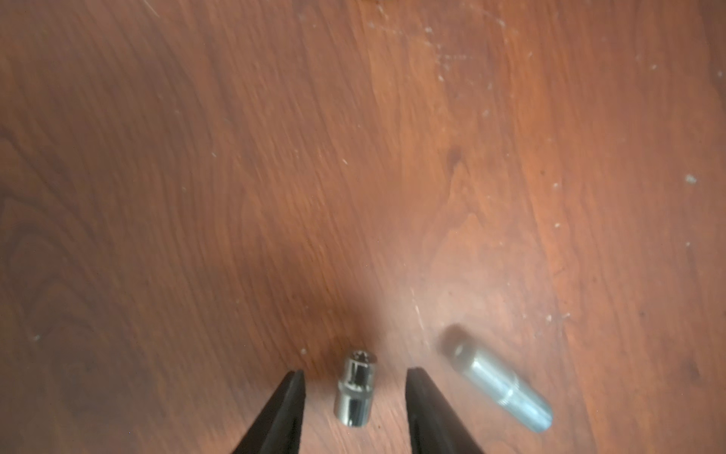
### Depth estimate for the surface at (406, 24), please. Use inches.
4.6 inches.

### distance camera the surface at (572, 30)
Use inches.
4.9 inches.

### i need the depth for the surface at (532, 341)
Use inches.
5.2 inches.

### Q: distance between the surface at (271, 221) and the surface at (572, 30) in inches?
6.7 inches.

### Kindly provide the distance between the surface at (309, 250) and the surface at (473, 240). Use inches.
3.2 inches.

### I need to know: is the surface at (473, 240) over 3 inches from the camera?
Yep.

